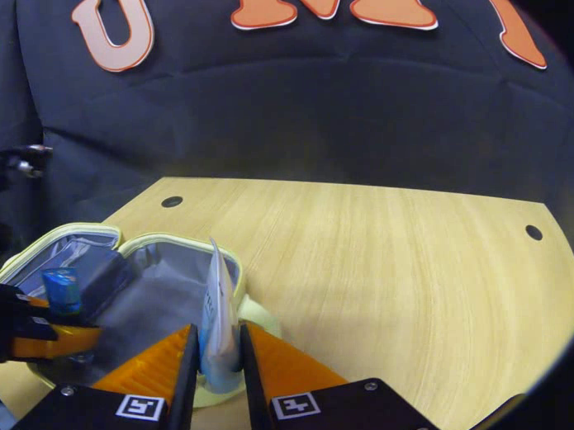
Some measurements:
Prompt: Is the wooden table near (386, 287) more than 90 cm from where the picture was taken?
Response: no

Prompt: Is pixel (111, 136) more than 90 cm from where the picture was taken?
Response: no

Prompt: Is the open suitcase near (154, 295) more than 20 cm from where the picture was taken?
Response: yes

